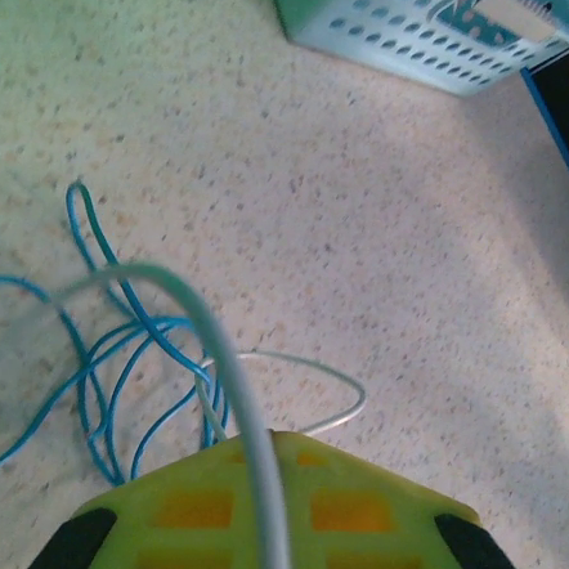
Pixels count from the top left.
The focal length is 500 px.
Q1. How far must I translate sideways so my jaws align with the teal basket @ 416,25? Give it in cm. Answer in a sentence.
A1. The arm's lateral step to align the jaws with the teal basket @ 416,25 is 7.3 centimetres to the right.

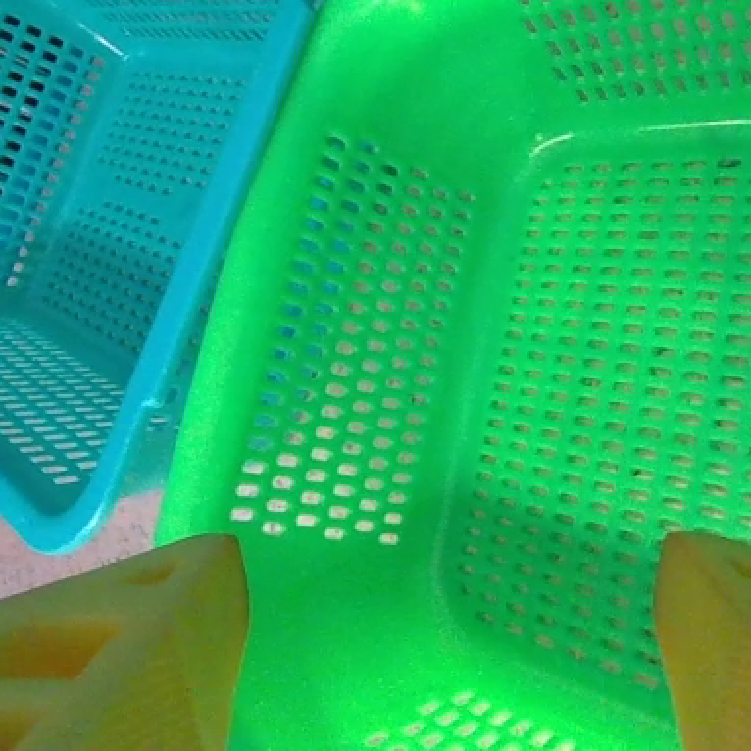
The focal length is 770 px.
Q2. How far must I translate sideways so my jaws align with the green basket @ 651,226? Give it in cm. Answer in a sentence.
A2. The arm's lateral step to align the jaws with the green basket @ 651,226 is 7.1 centimetres to the right.

